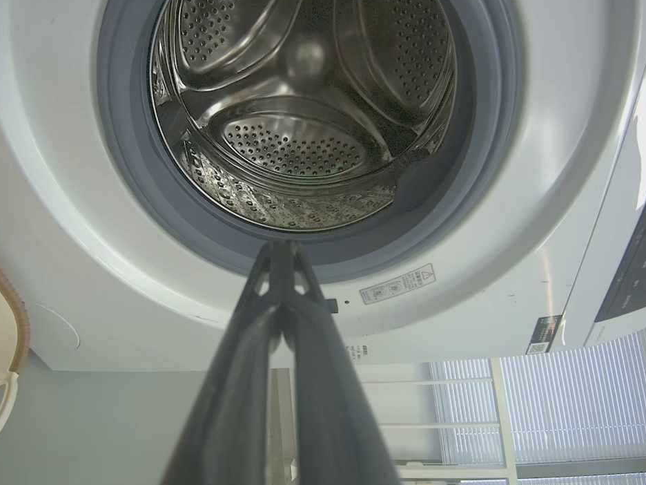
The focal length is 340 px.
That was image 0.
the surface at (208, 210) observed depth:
399 millimetres
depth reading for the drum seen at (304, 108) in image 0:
658 millimetres
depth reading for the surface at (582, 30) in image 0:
243 millimetres
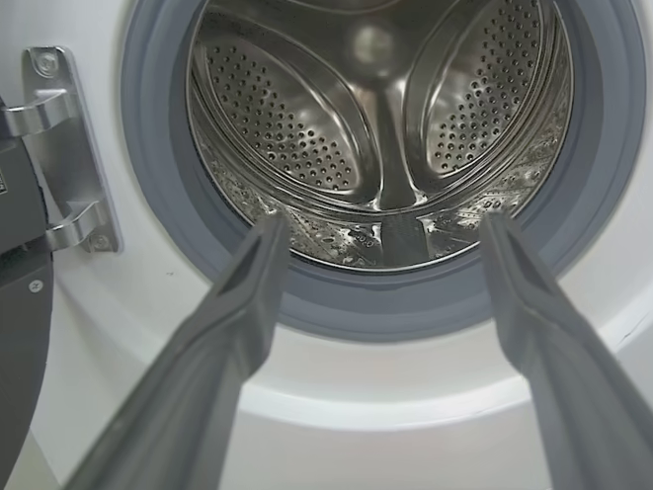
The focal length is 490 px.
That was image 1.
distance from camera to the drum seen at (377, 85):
682 millimetres
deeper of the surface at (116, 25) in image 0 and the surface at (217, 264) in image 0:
The surface at (217, 264) in image 0
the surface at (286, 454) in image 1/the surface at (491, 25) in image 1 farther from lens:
The surface at (491, 25) in image 1
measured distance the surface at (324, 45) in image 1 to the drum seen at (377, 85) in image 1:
91 millimetres
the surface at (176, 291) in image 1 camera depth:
400 millimetres
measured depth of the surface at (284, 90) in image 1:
707 millimetres
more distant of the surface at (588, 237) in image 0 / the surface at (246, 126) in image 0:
The surface at (246, 126) in image 0
